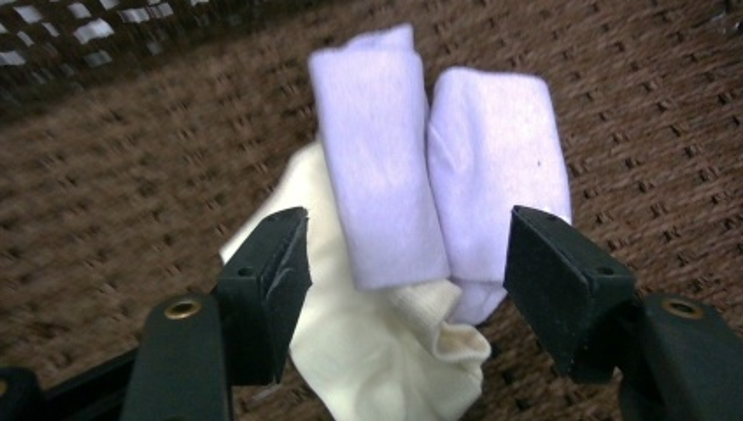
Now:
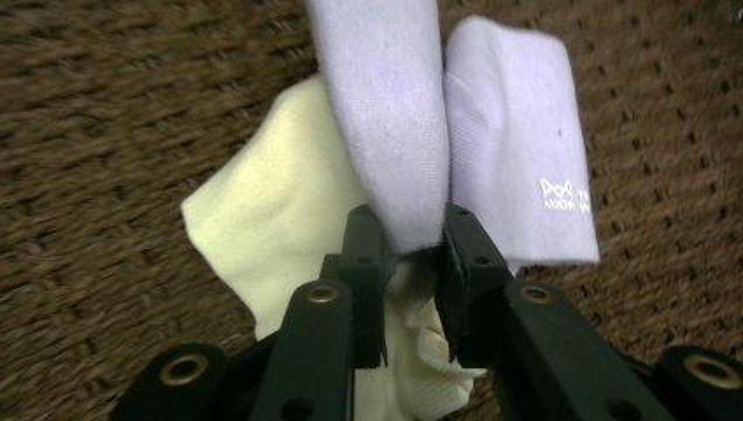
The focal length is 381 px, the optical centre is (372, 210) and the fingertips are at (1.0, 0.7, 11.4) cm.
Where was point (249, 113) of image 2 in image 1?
[267, 166]
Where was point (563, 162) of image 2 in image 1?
[543, 190]
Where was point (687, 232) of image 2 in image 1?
[688, 246]
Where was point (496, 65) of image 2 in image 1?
[471, 111]
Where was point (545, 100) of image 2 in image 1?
[524, 135]
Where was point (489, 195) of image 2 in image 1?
[461, 229]
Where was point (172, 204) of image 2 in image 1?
[208, 246]
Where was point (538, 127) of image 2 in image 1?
[518, 160]
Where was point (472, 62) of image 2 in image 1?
[445, 112]
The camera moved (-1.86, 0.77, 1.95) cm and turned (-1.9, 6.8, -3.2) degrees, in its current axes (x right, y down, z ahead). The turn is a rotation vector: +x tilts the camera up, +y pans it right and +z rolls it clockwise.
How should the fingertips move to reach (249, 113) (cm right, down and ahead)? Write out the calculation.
Match in image 1: (267, 166)
Lens distortion: small
Without the rotation = (267, 166) rotated by (1.9, -6.8, 3.2) degrees = (219, 144)
Disparity in y = 144 - 113 = 31 px
Pixels from centre = 144 - 210 = -66 px
Depth = (focal length × move down - pixels from centre × move ahead) / disparity = (381 × 0.77 - (-66) × 1.95) / 31 = (293.37 - (-128.7)) / 31 = 422.07 / 31 = 13.6 cm
Right of the camera = (x - centre x) × depth / focal length = (249 - 372) × 13.6 / 381 = -4.4 cm
Down from the camera = (y - centre y) × depth / focal length = (113 - 210) × 13.6 / 381 = -3.5 cm
From the fingertips = (right, down, depth) - fingertips = (-4.4, -3.5, 13.6) - (1.0, 0.7, 11.4) = (-5.4, -4.2, 2.2) cm
If I closed now, would that point be between the fingertips? no
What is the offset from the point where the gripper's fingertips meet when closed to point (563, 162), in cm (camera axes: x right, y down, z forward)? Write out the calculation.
Match in image 1: (543, 190)
Lens distortion: small
Without the rotation = (543, 190) rotated by (1.9, -6.8, 3.2) degrees = (493, 186)
Disparity in x = 493 - 563 = -70 px
Pixels from centre = 493 - 372 = 121 px
Depth = (focal length × move right - pixels from centre × move ahead) / disparity = (381 × (-1.86) - 121 × 1.95) / (-70) = (-708.66 - 235.95) / (-70) = -944.61 / (-70) = 13.5 cm
Right of the camera = (x - centre x) × depth / focal length = (563 - 372) × 13.5 / 381 = 6.8 cm
Down from the camera = (y - centre y) × depth / focal length = (162 - 210) × 13.5 / 381 = -1.7 cm
From the fingertips = (right, down, depth) - fingertips = (6.8, -1.7, 13.5) - (1.0, 0.7, 11.4) = (5.8, -2.4, 2.1) cm
If I closed now, would that point be between the fingertips? no
